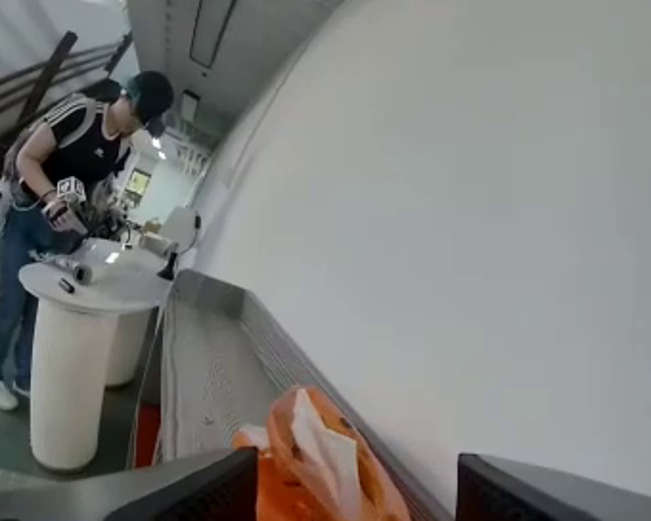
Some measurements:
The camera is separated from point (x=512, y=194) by eighteen centimetres.
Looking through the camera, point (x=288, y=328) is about thirty-five centimetres away.
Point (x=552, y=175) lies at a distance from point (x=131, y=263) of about one hundred sixty-three centimetres.
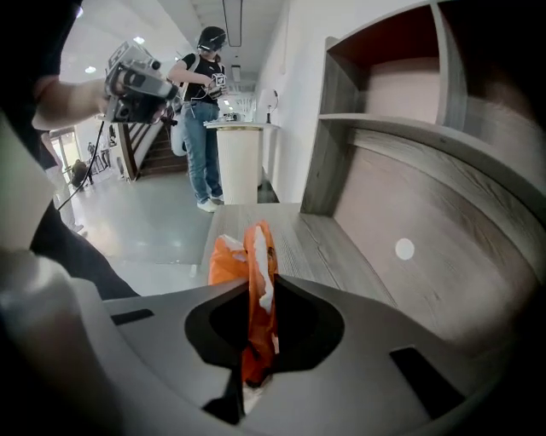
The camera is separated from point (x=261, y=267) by nine centimetres.
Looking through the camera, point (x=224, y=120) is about seventy-three centimetres away.
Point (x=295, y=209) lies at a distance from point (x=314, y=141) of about twenty-six centimetres.
